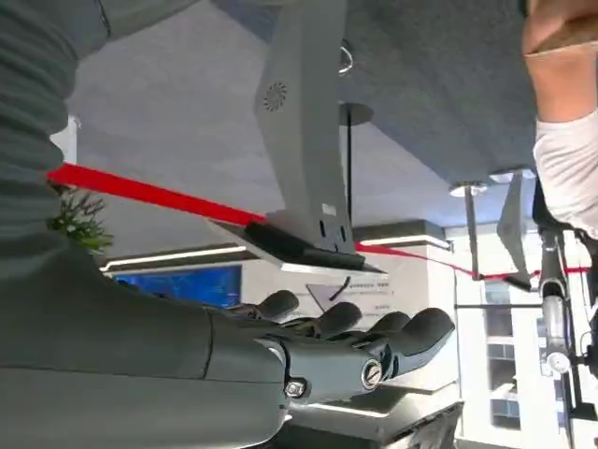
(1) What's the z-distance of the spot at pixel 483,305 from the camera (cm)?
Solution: 517.8 centimeters
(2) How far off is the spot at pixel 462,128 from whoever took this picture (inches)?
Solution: 101.1 inches
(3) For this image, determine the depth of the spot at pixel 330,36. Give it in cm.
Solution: 131.1 centimeters
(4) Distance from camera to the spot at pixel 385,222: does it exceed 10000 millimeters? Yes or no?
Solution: no
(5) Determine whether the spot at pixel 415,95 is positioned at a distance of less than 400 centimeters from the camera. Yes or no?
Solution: yes
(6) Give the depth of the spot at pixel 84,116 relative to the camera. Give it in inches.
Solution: 104.7 inches
